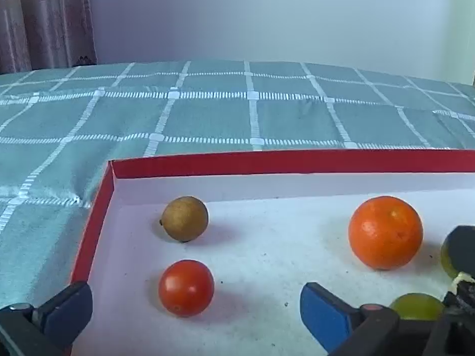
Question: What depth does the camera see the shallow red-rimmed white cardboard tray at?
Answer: 243 millimetres

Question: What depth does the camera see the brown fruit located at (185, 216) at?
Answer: 207 millimetres

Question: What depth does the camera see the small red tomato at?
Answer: 168 millimetres

